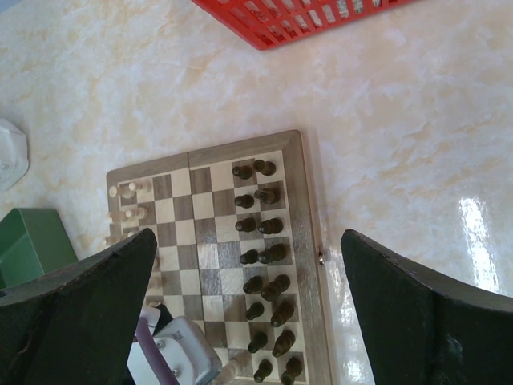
Prompt: If the end effector travels 4 centimeters straight along where it's pointed, does it stop short of the board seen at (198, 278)?
Response: yes

Prompt: Would the gripper have to move left or right to meet the board?
Response: I'm going with left.

Prompt: In this wrist-cam shot, is the dark brown pawn seen at (266, 168) on the left or the right side of the fingers?
Response: right

Prompt: Is the gripper going to be short of the dark brown pawn seen at (266, 168) even after moving 10 centimeters in the direction it points?
Response: yes

